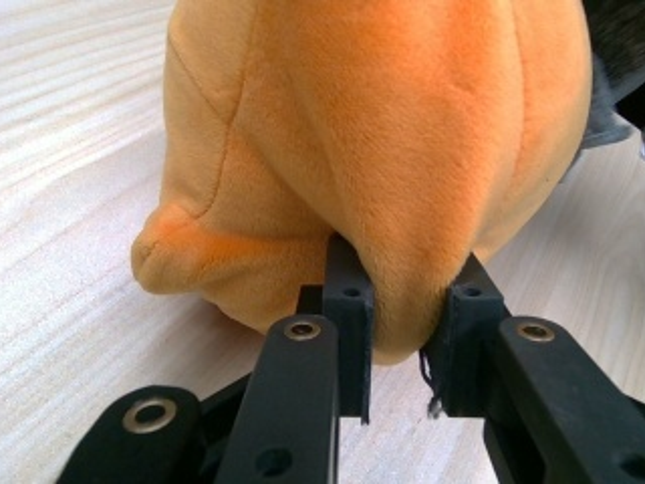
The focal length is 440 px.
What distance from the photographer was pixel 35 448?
114 millimetres

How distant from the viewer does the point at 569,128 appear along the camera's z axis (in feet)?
0.273

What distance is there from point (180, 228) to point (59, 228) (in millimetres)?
72

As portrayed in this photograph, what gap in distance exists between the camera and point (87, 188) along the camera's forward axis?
160 mm

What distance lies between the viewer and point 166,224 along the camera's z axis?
3.98 inches

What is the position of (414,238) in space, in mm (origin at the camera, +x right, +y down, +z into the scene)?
(17, -1, 78)

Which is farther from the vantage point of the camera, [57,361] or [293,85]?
[57,361]

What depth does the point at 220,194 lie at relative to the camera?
0.093m

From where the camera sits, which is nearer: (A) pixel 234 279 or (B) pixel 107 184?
(A) pixel 234 279

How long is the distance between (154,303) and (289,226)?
0.071 meters

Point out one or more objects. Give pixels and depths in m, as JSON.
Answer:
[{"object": "orange plush toy", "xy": [381, 152], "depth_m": 0.073}]

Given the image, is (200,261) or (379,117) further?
(200,261)

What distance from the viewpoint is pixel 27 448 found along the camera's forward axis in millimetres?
114

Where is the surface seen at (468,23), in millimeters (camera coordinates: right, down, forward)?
(23, -35, 67)

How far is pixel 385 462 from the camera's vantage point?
136 millimetres

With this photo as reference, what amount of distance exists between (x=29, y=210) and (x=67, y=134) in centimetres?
3.7

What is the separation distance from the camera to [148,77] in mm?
201

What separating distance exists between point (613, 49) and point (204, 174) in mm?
159
